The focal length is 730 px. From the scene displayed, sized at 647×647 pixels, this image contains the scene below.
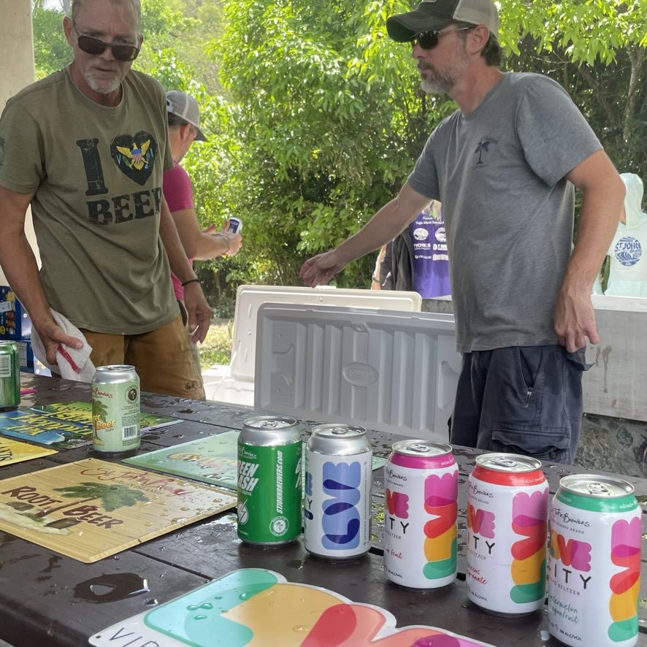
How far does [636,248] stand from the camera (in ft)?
16.1

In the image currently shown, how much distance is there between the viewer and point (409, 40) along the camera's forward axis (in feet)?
7.35

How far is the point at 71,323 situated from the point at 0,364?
17.3 inches

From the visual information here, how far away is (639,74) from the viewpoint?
27.9ft

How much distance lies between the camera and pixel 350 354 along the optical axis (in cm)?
291

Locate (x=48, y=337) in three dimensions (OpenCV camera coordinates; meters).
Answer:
(-0.77, 0.04, 2.04)

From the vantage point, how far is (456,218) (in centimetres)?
205

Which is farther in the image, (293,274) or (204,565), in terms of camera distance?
(293,274)

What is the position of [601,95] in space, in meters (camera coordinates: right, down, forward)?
(3.42, -2.81, 8.92)

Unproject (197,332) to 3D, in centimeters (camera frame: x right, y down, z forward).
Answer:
(-45, 3, 258)

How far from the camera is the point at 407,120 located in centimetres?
955

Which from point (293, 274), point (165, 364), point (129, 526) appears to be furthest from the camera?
point (293, 274)

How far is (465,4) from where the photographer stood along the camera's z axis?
2045mm

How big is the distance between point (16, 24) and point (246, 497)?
3793 mm

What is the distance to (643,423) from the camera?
9.83 ft

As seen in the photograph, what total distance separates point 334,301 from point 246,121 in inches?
273

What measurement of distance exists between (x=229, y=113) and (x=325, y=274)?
347 inches

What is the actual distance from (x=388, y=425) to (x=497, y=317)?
1004 millimetres

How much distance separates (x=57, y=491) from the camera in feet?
3.81

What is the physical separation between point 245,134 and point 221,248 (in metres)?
8.19

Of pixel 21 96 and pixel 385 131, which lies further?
pixel 385 131

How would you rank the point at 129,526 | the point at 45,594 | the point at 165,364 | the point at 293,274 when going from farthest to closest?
the point at 293,274 → the point at 165,364 → the point at 129,526 → the point at 45,594

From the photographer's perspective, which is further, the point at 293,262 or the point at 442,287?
the point at 293,262
